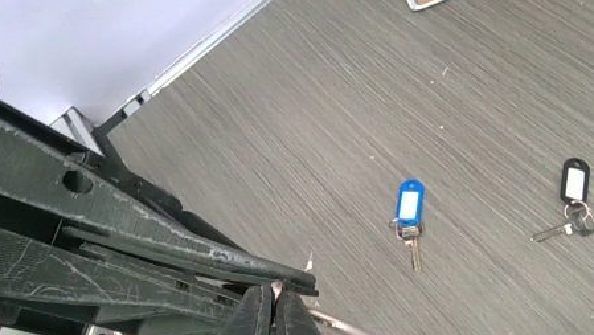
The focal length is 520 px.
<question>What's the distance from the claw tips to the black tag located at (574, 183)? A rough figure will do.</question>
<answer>Distance is 39 cm.</answer>
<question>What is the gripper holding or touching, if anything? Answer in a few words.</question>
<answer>No clearly visible object.</answer>
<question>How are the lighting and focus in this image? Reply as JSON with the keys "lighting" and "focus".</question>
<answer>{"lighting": "fairly bright and even", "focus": "slightly soft"}</answer>
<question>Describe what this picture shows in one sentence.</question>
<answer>A dark gripper reaches over a grey, streaked surface where two sets of keys with plastic tags, one blue and one black, are lying.</answer>
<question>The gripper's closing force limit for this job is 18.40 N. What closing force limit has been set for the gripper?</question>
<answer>The gripper's closing force limit is 18.40 N.</answer>
